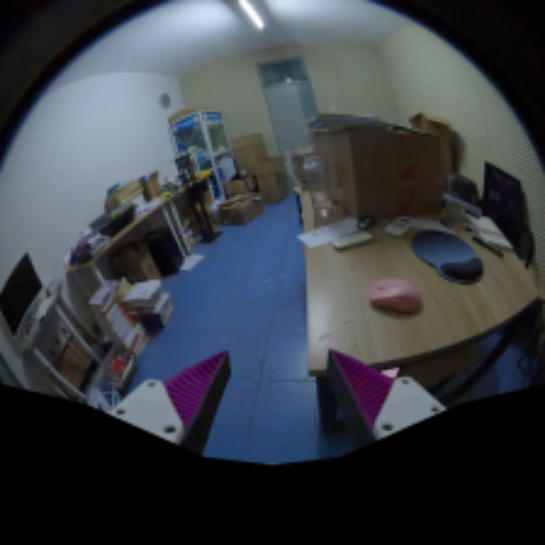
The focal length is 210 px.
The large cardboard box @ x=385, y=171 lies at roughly 0.552 m from the camera.
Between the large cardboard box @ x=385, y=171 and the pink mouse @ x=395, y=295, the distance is 0.442 m.
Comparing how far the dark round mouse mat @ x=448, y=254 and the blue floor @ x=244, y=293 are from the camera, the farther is the blue floor.
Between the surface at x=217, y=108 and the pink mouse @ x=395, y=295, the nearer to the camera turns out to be the pink mouse @ x=395, y=295.
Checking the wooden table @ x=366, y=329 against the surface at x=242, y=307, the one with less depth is the wooden table @ x=366, y=329.
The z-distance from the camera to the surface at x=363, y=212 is 0.642 m.
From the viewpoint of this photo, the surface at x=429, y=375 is 0.407 m away.
